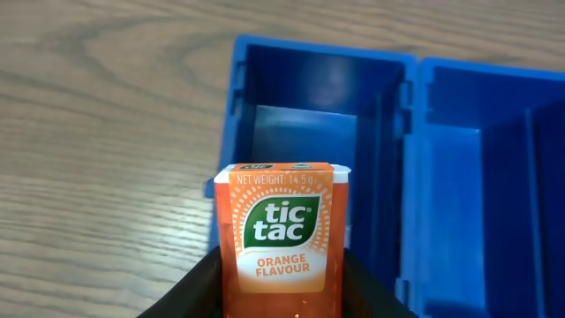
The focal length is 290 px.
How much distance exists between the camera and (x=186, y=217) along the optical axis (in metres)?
0.208

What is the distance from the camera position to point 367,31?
0.809 ft

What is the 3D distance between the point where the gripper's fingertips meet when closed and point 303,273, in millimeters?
18

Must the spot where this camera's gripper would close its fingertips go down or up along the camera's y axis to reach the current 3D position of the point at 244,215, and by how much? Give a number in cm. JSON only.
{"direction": "up", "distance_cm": 2.0}

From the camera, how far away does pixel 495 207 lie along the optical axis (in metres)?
0.203

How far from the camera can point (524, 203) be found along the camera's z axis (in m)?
0.179

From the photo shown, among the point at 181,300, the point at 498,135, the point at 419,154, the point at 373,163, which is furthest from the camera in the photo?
the point at 498,135

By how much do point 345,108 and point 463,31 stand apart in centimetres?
14.0

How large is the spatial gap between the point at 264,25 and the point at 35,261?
246 millimetres

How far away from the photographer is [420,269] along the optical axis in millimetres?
129

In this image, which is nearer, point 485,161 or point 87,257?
point 87,257

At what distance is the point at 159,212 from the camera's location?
0.681 feet

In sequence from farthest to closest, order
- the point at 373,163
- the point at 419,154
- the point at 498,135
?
the point at 498,135, the point at 373,163, the point at 419,154

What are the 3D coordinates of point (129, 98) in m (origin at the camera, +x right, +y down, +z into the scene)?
(-0.115, -0.048, 0.223)

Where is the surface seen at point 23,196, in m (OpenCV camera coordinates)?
(-0.183, 0.027, 0.205)

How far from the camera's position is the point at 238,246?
8.0cm

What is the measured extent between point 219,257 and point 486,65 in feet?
0.559

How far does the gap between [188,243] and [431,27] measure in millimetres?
271

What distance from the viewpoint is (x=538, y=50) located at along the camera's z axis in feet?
0.823

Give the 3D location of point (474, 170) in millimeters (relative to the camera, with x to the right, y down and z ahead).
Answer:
(157, 8, 224)

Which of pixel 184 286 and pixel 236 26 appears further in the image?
pixel 236 26

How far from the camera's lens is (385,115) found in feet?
0.559

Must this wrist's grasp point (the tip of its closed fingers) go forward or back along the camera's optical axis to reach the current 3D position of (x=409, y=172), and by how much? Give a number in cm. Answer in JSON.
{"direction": "forward", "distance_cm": 4.1}

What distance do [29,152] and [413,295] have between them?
26.7 cm

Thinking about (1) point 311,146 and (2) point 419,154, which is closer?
(2) point 419,154

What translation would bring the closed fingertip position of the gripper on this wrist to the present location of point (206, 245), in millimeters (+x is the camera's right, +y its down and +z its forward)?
(-51, 25, 108)

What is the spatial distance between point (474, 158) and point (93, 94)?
306 mm
